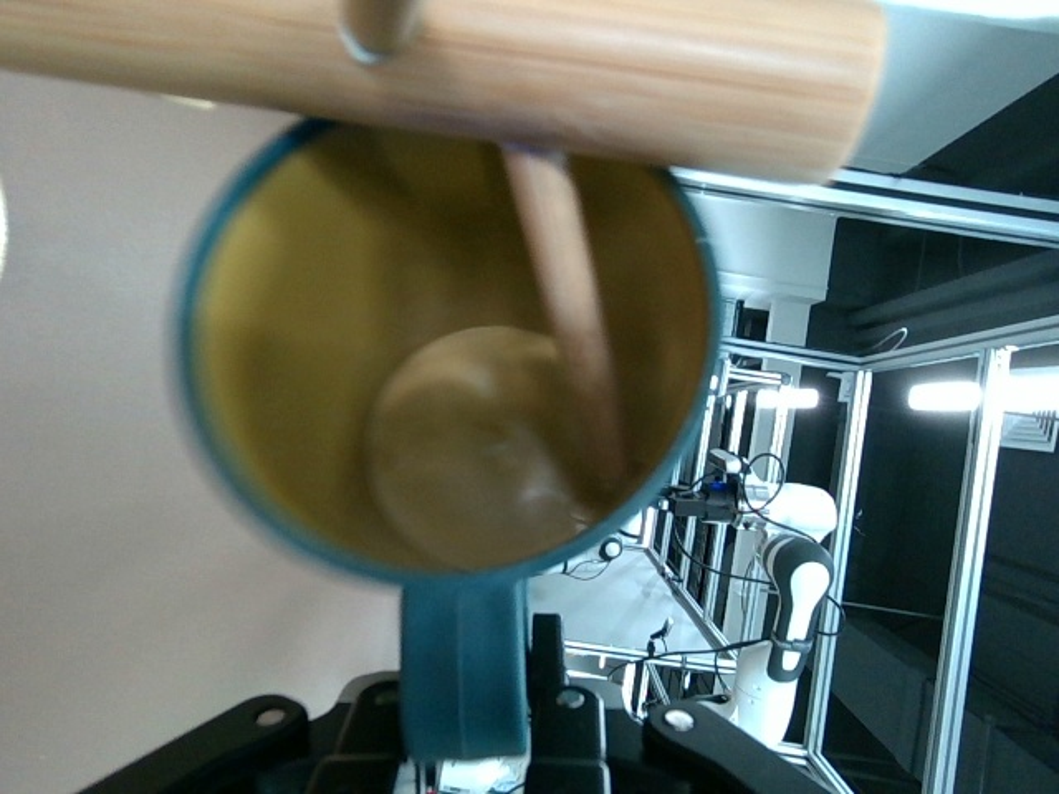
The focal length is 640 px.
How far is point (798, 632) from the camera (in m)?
1.081
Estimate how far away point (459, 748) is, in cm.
10.0
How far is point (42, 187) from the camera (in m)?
0.299
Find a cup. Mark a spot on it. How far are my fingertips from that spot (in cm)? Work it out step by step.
Where the fingertips would meet: at (494, 646), depth ≈ 16.4 cm
Cup: at (373, 379), depth ≈ 14.6 cm
Forward = object depth - fingertip depth = 14.6 - 16.4 = -1.8 cm
Right of the fingertips ≈ -2.6 cm
Down from the fingertips ≈ -6.8 cm
Distance = √(forward² + right² + down²) = √((-1.8)² + (-2.6)² + (-6.8)²) = 7.5 cm
